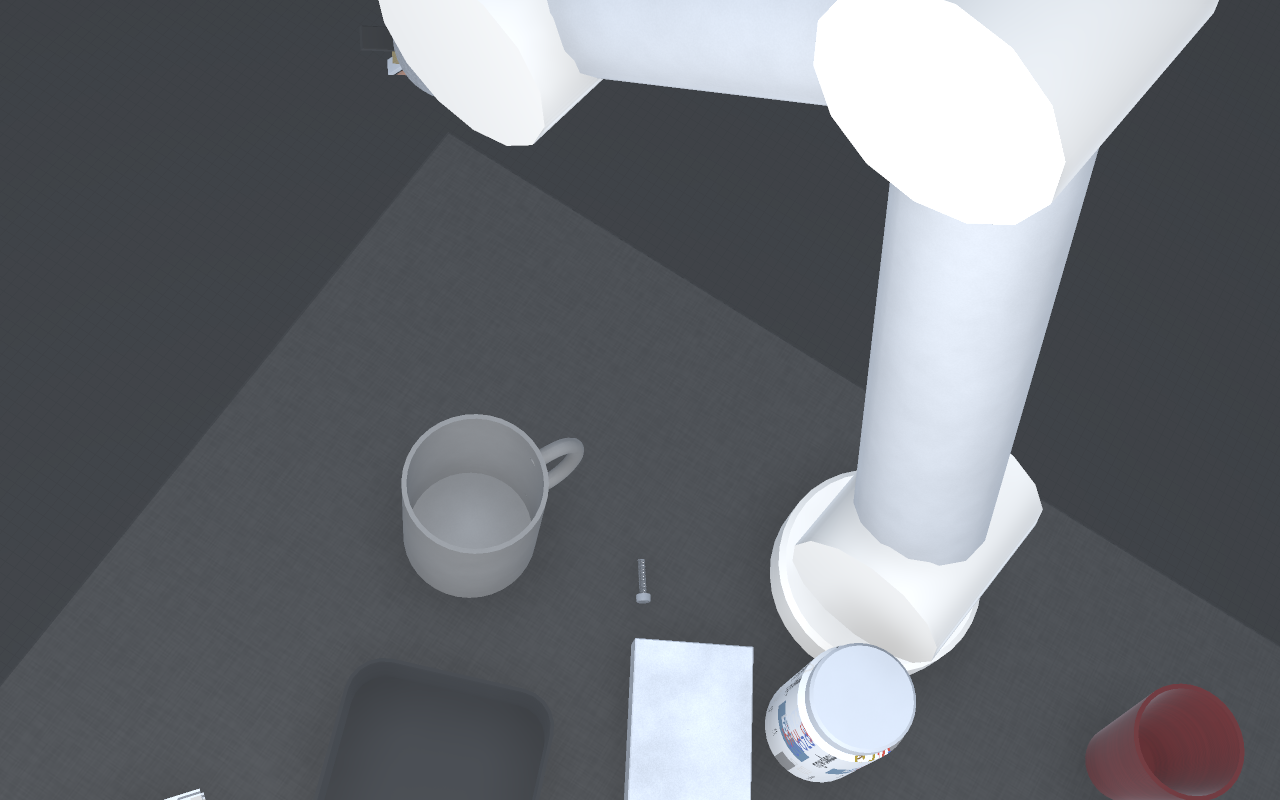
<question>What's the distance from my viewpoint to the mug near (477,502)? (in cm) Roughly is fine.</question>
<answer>101 centimeters.</answer>
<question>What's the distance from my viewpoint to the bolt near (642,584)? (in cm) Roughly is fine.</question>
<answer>100 centimeters.</answer>
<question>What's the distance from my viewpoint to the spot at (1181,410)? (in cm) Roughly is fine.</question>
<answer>204 centimeters.</answer>
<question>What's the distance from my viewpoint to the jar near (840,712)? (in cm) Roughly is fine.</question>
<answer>88 centimeters.</answer>
